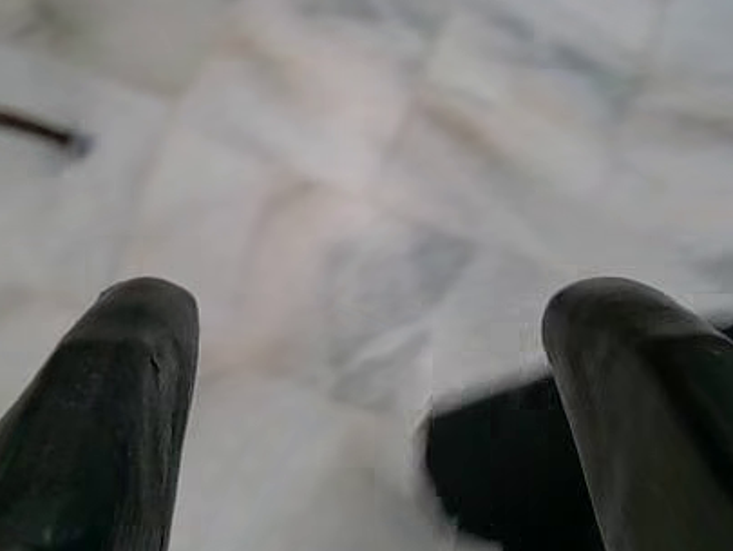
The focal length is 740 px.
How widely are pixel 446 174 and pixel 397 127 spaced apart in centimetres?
8.7

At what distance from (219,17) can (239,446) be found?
0.55 metres

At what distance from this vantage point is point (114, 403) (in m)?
0.07

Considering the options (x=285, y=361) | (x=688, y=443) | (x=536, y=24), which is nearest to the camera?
(x=688, y=443)

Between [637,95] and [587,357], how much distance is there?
3.375 ft

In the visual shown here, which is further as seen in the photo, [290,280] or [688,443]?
[290,280]

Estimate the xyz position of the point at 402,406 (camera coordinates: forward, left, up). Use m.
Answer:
(0.821, -0.040, -0.146)

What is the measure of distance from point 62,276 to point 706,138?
2.802 feet

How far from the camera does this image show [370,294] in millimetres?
858

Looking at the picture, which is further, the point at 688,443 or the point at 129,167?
the point at 129,167

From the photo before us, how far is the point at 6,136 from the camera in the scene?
0.84m

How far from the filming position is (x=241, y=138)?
889 millimetres

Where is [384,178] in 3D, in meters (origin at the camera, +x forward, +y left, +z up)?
(0.909, -0.022, 0.119)

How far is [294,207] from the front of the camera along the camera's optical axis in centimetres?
87.5

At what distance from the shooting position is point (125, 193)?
844 millimetres

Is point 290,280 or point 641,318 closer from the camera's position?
point 641,318

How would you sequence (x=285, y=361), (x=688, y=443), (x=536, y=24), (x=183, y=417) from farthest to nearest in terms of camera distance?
(x=536, y=24)
(x=285, y=361)
(x=183, y=417)
(x=688, y=443)

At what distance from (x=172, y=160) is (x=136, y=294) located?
816 millimetres

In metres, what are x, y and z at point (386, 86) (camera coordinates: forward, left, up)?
(0.951, -0.025, 0.245)

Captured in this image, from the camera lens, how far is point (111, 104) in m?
0.87

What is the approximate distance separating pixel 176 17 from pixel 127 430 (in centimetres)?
95.4

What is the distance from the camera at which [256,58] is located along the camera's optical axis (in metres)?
0.93

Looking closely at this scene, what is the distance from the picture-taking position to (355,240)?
2.876ft
